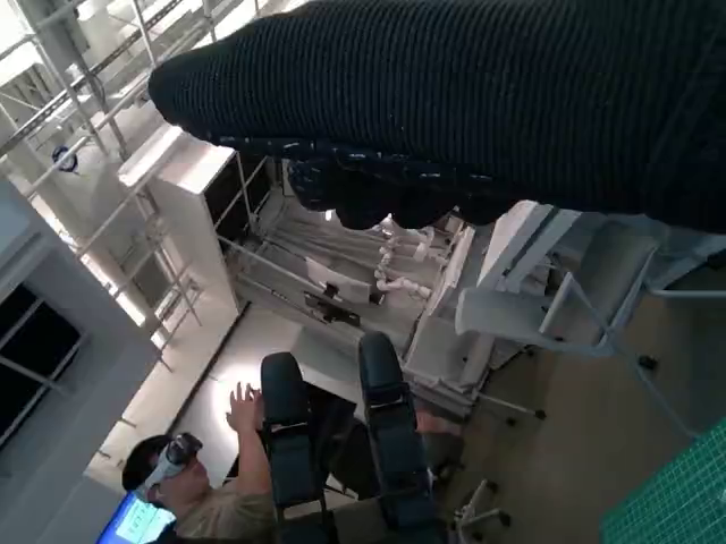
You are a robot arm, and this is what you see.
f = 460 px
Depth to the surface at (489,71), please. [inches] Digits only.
2.7
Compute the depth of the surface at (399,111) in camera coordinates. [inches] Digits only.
2.9
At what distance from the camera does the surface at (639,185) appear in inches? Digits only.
2.6
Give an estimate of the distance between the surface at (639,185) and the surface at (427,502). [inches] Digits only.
4.3
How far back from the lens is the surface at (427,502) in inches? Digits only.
5.4
